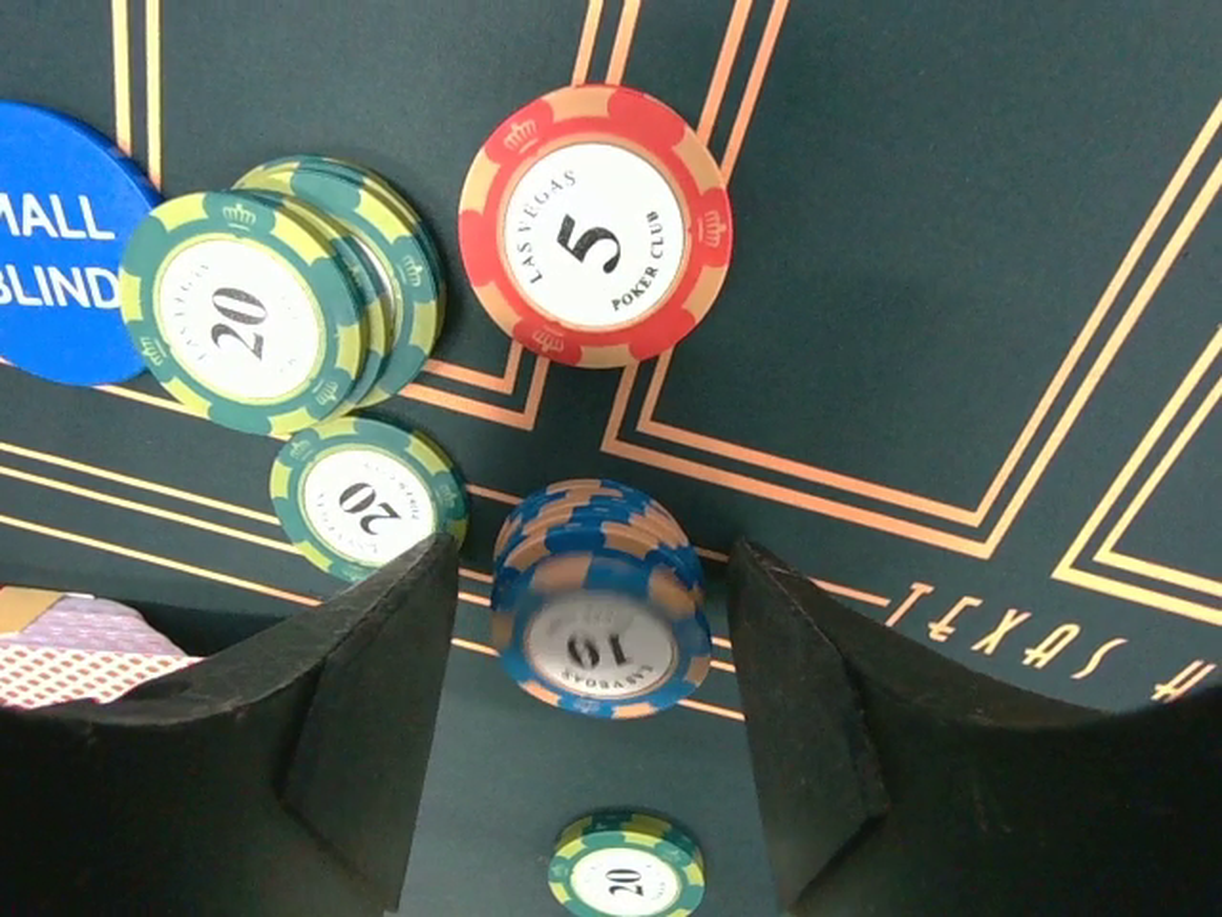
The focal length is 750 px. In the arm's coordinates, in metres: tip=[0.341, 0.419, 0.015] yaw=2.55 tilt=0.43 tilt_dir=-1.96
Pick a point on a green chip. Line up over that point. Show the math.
Green chip: pixel (363, 488)
Spot straight below the gripper: (592, 550)
Gap right in the picture ≈ -0.044 m
Gap up in the picture ≈ 0.012 m
Picture right, in the arm's axes = (cos(yaw), sin(yaw)) = (cos(2.55), sin(2.55)) = (-0.830, 0.558)
Picture up, in the arm's axes = (-sin(yaw), cos(yaw)) = (-0.558, -0.830)
Move = gap right × picture right + gap up × picture up = -0.044 × (-0.830, 0.558) + 0.012 × (-0.558, -0.830) = (0.030, -0.035) m
Target = tip + move = (0.341, 0.419) + (0.030, -0.035) = (0.371, 0.384) m
Length of the move = √(0.030² + (-0.035)²) = 0.046 m
Lined up to begin with (within 0.02 m)? 0.046 ≥ 0.02, so no
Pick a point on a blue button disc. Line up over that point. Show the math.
Blue button disc: pixel (73, 195)
Spot straight below the gripper: (592, 550)
Gap right in the picture ≈ -0.086 m
Gap up in the picture ≈ 0.066 m
Picture right, in the arm's axes = (cos(yaw), sin(yaw)) = (cos(2.55), sin(2.55)) = (-0.830, 0.558)
Picture up, in the arm's axes = (-sin(yaw), cos(yaw)) = (-0.558, -0.830)
Move = gap right × picture right + gap up × picture up = -0.086 × (-0.830, 0.558) + 0.066 × (-0.558, -0.830) = (0.035, -0.103) m
Target = tip + move = (0.341, 0.419) + (0.035, -0.103) = (0.376, 0.316) m
Length of the move = √(0.035² + (-0.103)²) = 0.109 m
Lined up to begin with (within 0.02 m)? 0.109 ≥ 0.02, so no
